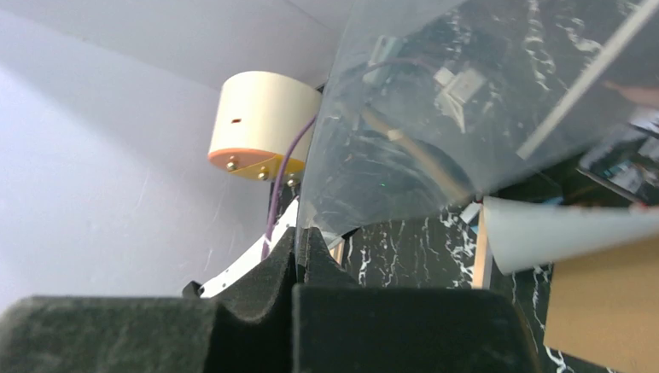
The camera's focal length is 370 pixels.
**Next: depth of the point at [607, 187] minus depth of the point at [383, 299].
(a) 0.393 metres
(b) 0.744 metres**
a

**Can you tell how far the point at [307, 60] is from the camera?
(a) 3.519 metres
(b) 6.988 metres
(c) 0.893 metres
(d) 1.772 metres**
c

**Depth check: which is nearer the camera, the point at [156, 276] or the point at [647, 136]?
(a) the point at [156, 276]
(b) the point at [647, 136]**
b

**Estimate the distance from the camera to the point at [299, 144].
(a) 0.743 metres
(b) 1.421 metres**
a

